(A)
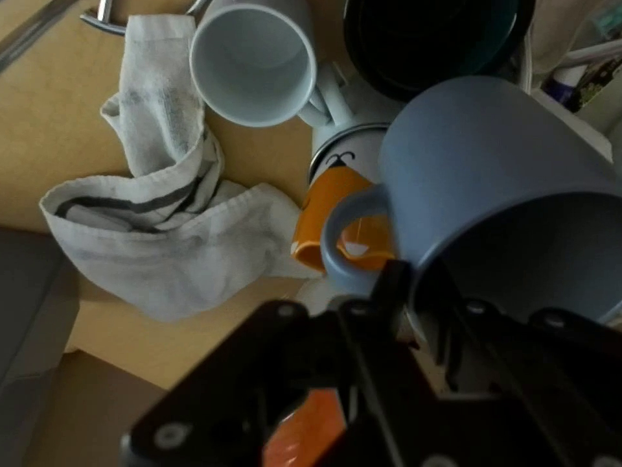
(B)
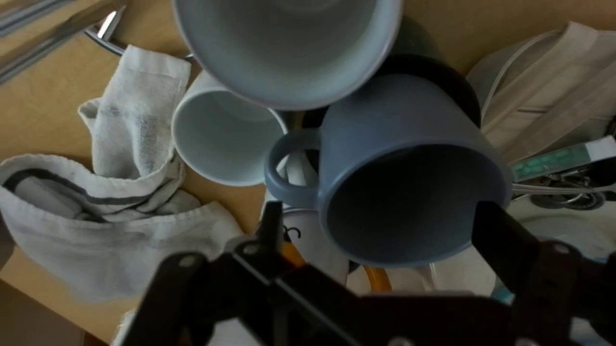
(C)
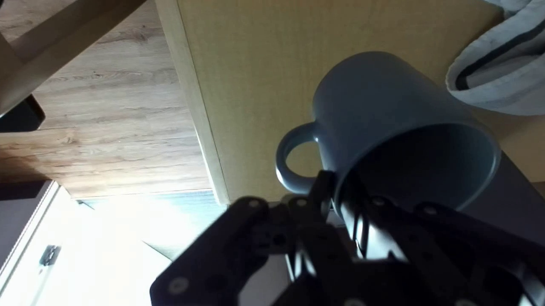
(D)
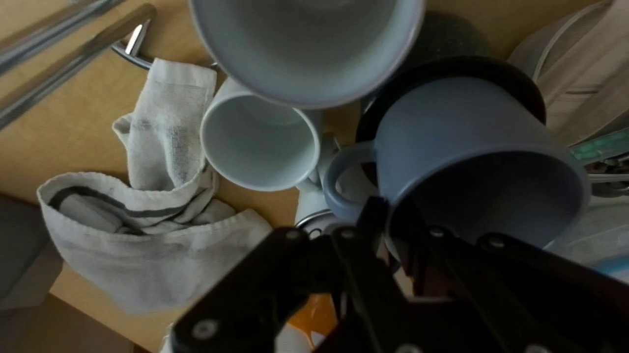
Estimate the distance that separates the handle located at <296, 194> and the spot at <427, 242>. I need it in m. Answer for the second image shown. I get 0.078 metres.
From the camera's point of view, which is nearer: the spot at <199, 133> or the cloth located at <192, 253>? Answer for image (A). I'd say the spot at <199, 133>.
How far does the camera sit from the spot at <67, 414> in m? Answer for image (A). Looks like 0.591 metres.
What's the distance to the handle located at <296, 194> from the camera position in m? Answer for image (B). 0.174 metres from the camera.
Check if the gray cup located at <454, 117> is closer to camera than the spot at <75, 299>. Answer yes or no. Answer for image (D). yes
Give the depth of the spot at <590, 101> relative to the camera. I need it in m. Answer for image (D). It's 0.269 metres away.
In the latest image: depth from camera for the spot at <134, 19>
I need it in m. 0.222 metres or so.
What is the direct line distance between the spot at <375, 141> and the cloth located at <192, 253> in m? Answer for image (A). 0.224 metres
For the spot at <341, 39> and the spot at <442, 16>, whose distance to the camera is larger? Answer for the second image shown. The spot at <442, 16> is more distant.
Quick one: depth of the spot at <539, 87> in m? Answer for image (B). 0.259 metres, roughly.
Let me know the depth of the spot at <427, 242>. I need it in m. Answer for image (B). 0.193 metres from the camera.
